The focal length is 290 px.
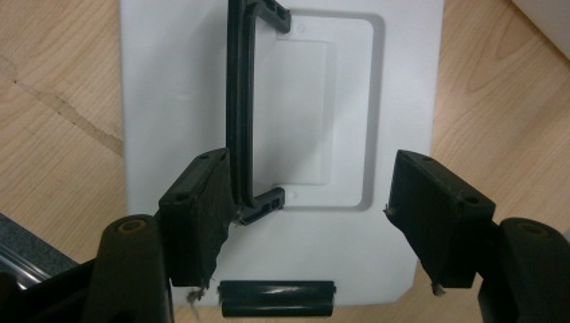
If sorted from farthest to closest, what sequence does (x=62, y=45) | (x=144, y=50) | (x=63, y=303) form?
(x=62, y=45), (x=144, y=50), (x=63, y=303)

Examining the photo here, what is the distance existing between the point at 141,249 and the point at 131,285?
10mm

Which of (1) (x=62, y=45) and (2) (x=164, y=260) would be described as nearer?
(2) (x=164, y=260)

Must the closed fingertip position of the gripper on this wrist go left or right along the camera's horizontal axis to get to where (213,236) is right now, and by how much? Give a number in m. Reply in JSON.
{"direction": "left", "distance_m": 0.030}

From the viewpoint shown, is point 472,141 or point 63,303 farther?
point 472,141

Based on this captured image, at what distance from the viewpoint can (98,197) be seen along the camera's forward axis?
191 mm

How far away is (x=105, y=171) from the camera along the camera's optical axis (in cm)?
18.9

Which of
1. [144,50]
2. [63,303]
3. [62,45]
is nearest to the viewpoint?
[63,303]

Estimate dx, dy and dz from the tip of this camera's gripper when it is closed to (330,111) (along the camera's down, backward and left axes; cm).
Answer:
(-3.6, -5.3, -1.6)

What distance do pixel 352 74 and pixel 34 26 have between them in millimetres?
194

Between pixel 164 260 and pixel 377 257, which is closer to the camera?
pixel 164 260

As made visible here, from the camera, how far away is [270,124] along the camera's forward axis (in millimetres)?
166

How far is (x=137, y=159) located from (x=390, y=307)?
197 millimetres

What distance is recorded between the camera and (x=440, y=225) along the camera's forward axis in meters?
0.076

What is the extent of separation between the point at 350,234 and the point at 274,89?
96 mm

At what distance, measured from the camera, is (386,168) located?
0.171 meters

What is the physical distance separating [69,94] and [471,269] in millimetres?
224

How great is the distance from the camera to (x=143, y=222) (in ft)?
0.236

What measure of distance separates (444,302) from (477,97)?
146 millimetres

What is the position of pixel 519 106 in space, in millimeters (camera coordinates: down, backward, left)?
(-37, -193, -156)

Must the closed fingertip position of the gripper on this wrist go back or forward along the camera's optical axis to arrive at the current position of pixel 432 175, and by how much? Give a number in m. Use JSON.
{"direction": "back", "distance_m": 0.032}

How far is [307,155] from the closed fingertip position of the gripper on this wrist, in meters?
0.057

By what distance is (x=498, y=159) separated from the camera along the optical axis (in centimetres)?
19.7

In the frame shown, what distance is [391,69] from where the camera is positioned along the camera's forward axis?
16.3cm

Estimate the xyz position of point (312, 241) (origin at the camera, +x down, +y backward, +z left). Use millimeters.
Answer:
(48, -175, -16)

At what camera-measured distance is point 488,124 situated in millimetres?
193

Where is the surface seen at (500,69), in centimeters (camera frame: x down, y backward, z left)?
(-6.0, -18.9, -14.1)
